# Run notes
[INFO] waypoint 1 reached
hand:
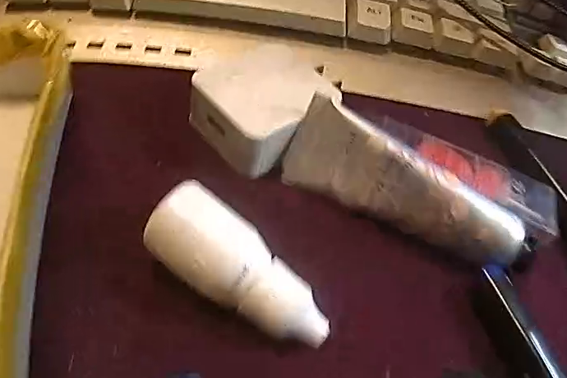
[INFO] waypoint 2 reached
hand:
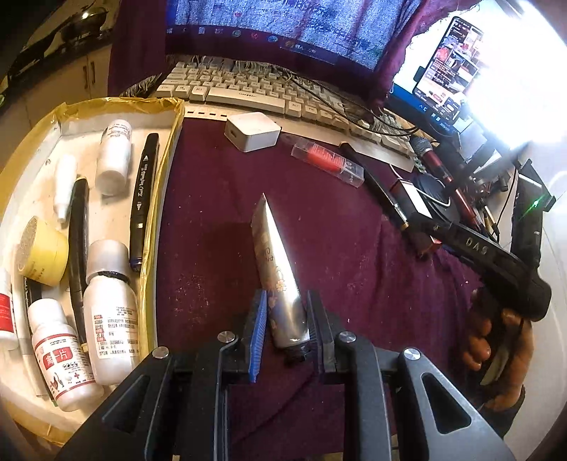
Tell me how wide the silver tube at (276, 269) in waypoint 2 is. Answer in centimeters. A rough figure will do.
2
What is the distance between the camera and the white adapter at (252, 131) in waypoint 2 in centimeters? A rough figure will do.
20
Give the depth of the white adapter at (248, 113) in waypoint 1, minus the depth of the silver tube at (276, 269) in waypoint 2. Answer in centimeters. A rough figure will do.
5
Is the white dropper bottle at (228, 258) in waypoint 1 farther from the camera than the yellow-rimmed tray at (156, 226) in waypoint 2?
Yes
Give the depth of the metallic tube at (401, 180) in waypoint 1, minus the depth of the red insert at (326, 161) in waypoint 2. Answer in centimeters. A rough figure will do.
-4
